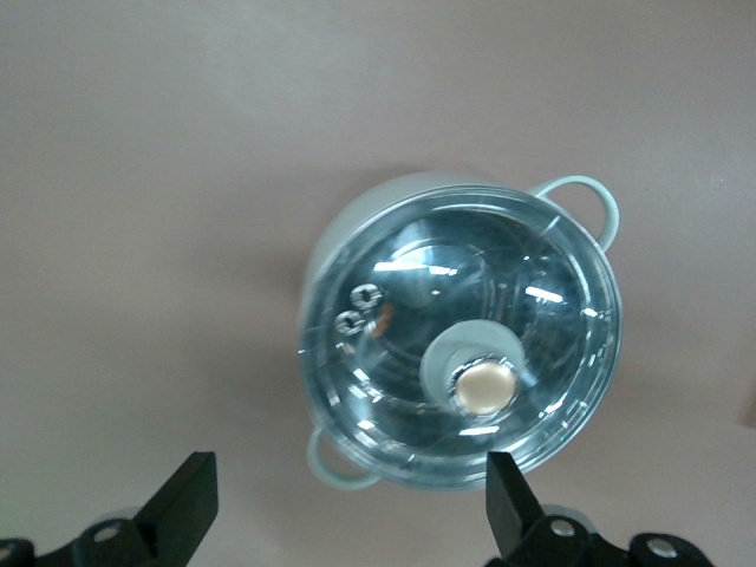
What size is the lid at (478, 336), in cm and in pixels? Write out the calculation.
True size ~ 21.6 cm
Endpoints: (301, 336), (619, 336)
Apparent size = 619 - 301 = 318 px
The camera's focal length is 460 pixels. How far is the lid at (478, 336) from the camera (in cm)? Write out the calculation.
Distance from the camera = focal length * true size / apparent size = 460 * 21.6 / 318 = 31.2 cm
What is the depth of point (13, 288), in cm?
41.2
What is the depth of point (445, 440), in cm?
32.7
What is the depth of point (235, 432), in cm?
47.7
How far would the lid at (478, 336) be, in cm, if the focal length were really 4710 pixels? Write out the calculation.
Distance from the camera = focal length * true size / apparent size = 4710 * 21.6 / 318 = 319.9 cm
